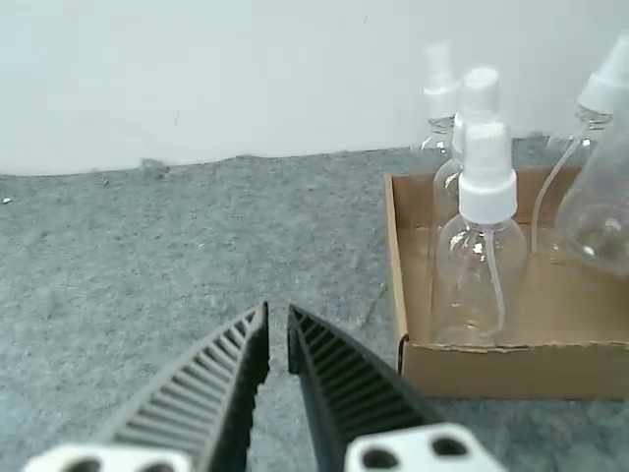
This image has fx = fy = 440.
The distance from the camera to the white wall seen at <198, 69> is 0.432 metres.
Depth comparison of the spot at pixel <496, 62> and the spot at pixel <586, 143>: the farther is the spot at pixel <496, 62>.
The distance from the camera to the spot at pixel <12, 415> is 0.266 metres.
